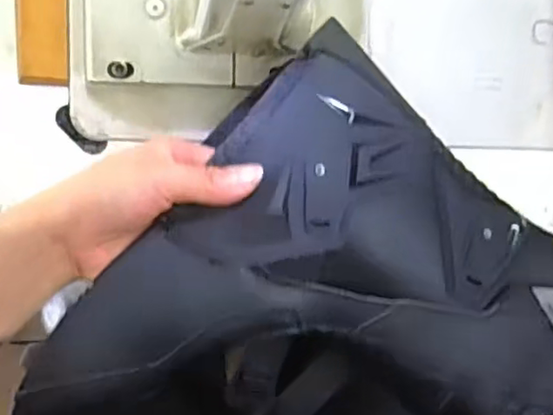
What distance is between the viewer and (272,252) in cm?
34.8

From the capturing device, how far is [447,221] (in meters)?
0.372

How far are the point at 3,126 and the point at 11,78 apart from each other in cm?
3.6

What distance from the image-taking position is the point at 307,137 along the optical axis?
0.355 meters

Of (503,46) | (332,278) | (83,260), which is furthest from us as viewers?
(503,46)

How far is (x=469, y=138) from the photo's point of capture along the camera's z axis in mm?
482

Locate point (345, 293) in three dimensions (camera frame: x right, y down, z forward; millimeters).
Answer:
(41, 51, 362)

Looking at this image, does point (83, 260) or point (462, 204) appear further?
point (462, 204)

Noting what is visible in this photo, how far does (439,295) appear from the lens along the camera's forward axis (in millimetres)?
365

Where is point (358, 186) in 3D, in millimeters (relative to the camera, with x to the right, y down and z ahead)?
(47, -12, 357)

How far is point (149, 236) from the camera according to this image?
13.48 inches

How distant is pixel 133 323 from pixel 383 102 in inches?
7.84

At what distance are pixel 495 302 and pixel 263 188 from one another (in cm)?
15.6

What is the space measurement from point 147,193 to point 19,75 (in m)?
0.179

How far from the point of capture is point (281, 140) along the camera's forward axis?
1.151 ft

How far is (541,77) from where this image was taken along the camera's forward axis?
0.485 metres

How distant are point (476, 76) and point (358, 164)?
0.180 m

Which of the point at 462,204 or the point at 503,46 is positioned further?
the point at 503,46

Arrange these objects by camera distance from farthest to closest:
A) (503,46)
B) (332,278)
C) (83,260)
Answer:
(503,46), (332,278), (83,260)

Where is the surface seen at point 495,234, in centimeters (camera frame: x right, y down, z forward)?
(13.4, 1.7, 38.2)

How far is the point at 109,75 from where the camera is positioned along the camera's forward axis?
42.7 cm

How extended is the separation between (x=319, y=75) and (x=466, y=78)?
0.169 metres
